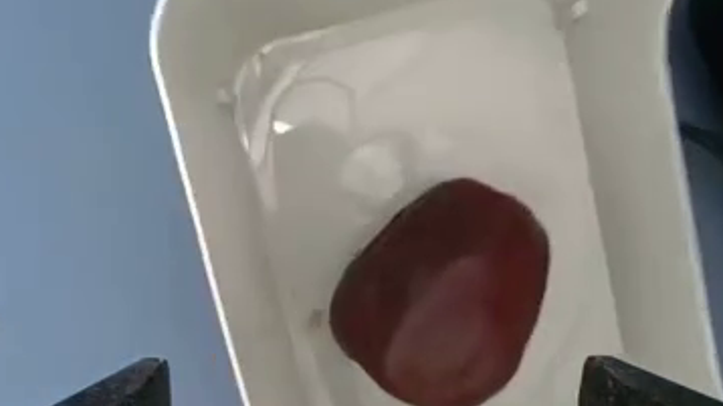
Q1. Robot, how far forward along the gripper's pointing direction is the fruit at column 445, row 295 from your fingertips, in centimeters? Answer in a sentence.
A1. Projected onto the approach axis, the distance from the fingertips to the fruit at column 445, row 295 comes to 8.2 centimeters.

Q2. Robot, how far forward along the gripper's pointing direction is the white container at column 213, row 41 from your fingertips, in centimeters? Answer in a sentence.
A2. Projected onto the approach axis, the distance from the fingertips to the white container at column 213, row 41 comes to 11.2 centimeters.

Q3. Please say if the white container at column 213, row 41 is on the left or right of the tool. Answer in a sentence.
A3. For alignment with the white container at column 213, row 41, the direction of travel is left.

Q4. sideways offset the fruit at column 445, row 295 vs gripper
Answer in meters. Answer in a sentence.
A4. The off-center distance of the fruit at column 445, row 295 from the gripper centerline is 0.022 meters right.

